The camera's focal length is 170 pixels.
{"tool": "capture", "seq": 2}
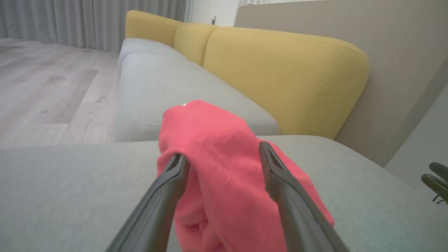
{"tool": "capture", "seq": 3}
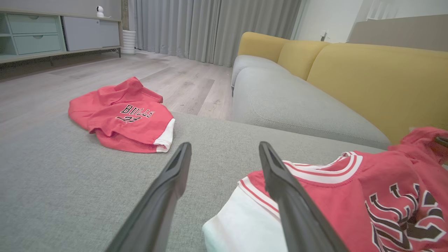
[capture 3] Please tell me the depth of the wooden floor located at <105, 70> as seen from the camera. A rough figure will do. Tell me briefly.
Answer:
I'd estimate 1863 mm.
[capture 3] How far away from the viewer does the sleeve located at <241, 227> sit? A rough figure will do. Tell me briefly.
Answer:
Depth: 172 mm.
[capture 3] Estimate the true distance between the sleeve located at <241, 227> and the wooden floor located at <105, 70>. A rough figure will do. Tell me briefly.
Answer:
About 2306 mm apart.
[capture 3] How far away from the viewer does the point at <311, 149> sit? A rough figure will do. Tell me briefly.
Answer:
Depth: 341 mm.
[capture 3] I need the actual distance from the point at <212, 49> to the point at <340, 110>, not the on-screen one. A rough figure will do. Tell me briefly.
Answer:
The distance is about 3199 mm.
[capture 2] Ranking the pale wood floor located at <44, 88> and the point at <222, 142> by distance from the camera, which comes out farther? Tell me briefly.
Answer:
The pale wood floor located at <44, 88> is more distant.
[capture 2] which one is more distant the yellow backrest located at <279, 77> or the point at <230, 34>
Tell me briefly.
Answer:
That's the point at <230, 34>.
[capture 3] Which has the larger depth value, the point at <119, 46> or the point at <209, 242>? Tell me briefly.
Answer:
The point at <119, 46>, by depth.
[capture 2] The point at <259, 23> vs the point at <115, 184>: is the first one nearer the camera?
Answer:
no
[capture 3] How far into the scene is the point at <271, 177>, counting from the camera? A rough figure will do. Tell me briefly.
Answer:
Depth: 82 mm.
